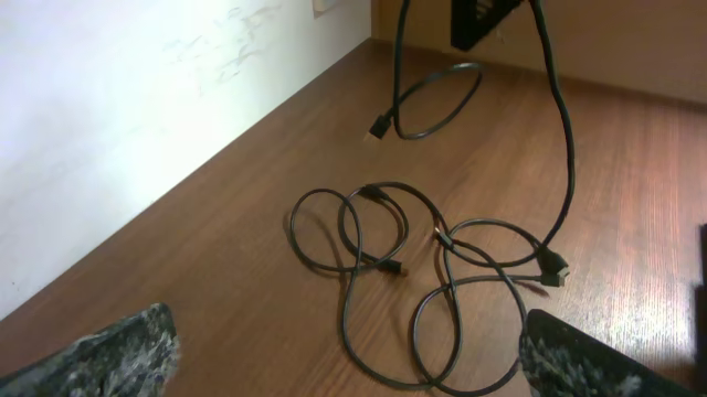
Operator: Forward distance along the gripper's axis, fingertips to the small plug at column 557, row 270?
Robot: 29.2 centimetres ahead.
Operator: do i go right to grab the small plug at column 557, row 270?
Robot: yes
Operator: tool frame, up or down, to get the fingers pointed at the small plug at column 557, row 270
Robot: Move the gripper down.
